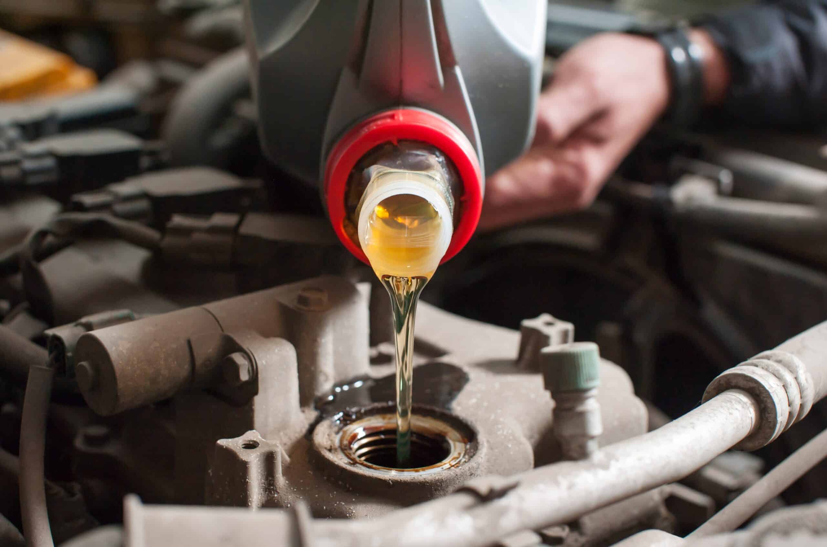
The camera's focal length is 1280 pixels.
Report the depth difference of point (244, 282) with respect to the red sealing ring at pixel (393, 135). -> 4.2 inches
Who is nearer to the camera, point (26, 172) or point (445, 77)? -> point (445, 77)
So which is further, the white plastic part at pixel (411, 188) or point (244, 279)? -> point (244, 279)
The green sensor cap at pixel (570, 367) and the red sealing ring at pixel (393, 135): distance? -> 4.1 inches
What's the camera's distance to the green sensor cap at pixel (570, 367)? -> 17.5 inches
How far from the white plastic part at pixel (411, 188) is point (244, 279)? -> 6.1 inches
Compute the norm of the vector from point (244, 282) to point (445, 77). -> 5.8 inches
